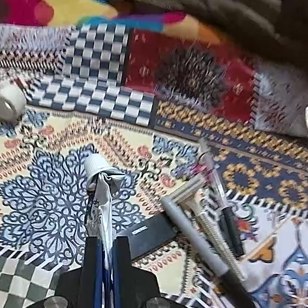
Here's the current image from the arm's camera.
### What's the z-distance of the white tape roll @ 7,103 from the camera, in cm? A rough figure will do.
28

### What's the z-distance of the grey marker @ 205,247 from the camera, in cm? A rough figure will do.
24

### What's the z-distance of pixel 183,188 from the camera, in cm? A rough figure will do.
26

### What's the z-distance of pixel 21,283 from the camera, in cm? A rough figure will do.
19

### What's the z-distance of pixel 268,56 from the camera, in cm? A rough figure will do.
42

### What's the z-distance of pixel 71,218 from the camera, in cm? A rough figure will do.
24

